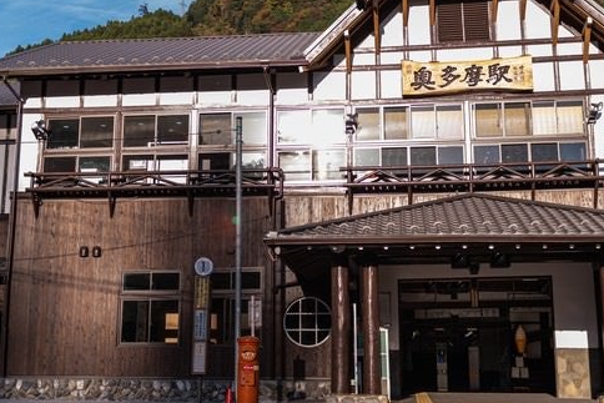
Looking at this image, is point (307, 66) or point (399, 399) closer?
point (399, 399)

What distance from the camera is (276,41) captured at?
77.3 ft

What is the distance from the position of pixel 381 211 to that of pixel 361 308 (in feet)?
7.28

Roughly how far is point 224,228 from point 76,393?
219 inches

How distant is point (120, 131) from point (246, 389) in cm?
870

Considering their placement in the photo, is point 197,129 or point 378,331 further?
point 197,129

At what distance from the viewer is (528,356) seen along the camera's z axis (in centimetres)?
1931

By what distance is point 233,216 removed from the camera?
20.2 m

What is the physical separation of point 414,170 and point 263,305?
5.10 metres

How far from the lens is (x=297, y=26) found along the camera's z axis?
6137 cm

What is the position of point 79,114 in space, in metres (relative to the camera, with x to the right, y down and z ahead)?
(-6.20, -2.43, 21.54)

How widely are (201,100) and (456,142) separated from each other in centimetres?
693

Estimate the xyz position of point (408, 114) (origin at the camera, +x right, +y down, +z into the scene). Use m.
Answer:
(2.79, -2.29, 20.47)

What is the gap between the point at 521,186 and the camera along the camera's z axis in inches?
770

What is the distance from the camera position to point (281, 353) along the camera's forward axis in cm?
1938

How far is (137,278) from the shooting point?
20333mm

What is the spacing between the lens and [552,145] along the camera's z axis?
19842mm

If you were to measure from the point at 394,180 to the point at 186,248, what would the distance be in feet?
18.5

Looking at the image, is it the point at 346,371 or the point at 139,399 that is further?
the point at 139,399

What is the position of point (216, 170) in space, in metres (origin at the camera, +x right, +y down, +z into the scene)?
(-2.25, -0.82, 20.50)

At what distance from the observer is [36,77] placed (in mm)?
21700
